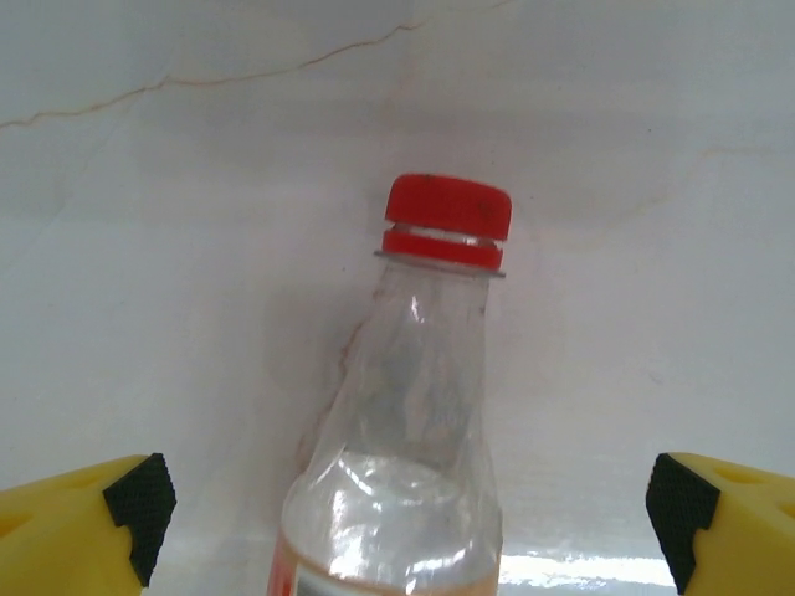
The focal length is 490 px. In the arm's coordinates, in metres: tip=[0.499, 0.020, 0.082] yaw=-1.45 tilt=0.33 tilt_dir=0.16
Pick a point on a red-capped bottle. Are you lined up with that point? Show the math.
Red-capped bottle: at (410, 410)
Spot straight below the gripper: (408, 388)
Gap right in the picture: about 0.000 m
Gap up in the picture: about -0.008 m
Picture right, in the arm's axes = (cos(yaw), sin(yaw)) = (cos(-1.45), sin(-1.45)) = (0.121, -0.993)
Picture up, in the arm's axes = (-sin(yaw), cos(yaw)) = (0.993, 0.121)
Move = gap right * picture right + gap up * picture up = 0.000 * (0.121, -0.993) + (-0.008) * (0.993, 0.121) = (-0.008, -0.001) m
Goal = tip + move = (0.499, 0.020) + (-0.008, -0.001) = (0.491, 0.019) m
Length of the move = sqrt((-0.008)^2 + (-0.001)^2) = 0.008 m
Lined up (within 0.02 m)? 0.008 < 0.02, so yes
